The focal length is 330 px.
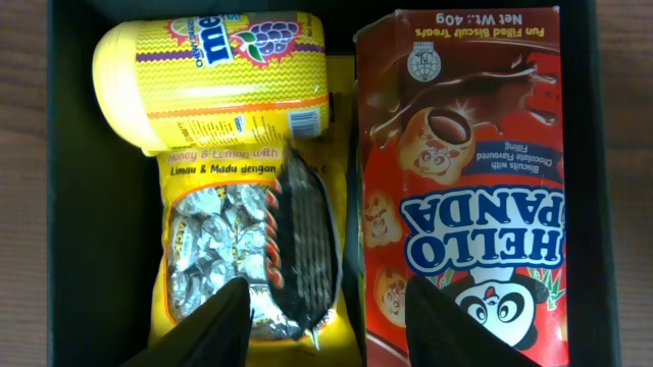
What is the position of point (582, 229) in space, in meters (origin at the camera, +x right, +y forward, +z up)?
(0.092, 0.117, -0.017)

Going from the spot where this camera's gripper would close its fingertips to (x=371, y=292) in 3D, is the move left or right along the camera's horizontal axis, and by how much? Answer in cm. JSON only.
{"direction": "right", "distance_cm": 1.9}

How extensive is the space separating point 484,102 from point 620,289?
16.6 centimetres

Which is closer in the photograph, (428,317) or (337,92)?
(428,317)

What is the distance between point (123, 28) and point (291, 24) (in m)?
0.067

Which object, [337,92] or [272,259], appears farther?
[337,92]

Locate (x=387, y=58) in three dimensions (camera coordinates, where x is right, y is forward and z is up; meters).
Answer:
(0.022, 0.115, 0.043)

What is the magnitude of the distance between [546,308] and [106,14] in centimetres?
20.3

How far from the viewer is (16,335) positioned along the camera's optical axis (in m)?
0.194

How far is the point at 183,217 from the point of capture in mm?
161

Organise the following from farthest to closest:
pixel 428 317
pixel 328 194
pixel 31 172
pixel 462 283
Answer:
pixel 31 172 > pixel 328 194 > pixel 462 283 > pixel 428 317

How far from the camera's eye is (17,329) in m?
0.194

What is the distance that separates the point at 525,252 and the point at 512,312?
21mm

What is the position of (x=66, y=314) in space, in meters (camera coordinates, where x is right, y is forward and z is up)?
(-0.095, 0.121, -0.049)

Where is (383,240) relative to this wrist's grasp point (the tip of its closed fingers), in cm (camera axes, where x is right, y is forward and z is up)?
(2.2, 2.4, 1.4)

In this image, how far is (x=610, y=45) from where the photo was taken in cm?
19.3

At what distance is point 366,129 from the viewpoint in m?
0.125

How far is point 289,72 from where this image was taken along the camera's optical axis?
12.6cm

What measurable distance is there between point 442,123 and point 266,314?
11.6 centimetres

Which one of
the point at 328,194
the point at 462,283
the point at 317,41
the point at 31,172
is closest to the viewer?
the point at 462,283

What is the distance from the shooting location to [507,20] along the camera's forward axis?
4.40 inches

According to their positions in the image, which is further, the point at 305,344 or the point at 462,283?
the point at 305,344

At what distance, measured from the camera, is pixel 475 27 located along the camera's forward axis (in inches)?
4.36

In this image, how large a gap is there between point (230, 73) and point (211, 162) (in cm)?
5.3

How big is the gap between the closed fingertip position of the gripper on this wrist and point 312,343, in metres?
0.076

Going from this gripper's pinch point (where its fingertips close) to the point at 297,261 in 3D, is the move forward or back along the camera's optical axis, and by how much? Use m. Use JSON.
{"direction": "forward", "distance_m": 0.045}

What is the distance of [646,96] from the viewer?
7.54 inches
